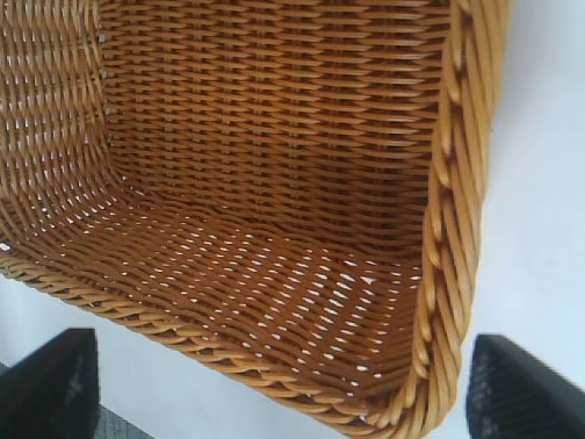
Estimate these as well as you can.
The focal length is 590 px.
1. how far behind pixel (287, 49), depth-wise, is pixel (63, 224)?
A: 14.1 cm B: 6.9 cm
B
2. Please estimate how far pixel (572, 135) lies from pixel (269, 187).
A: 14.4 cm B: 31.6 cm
A
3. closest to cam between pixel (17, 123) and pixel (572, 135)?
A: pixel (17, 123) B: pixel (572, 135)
B
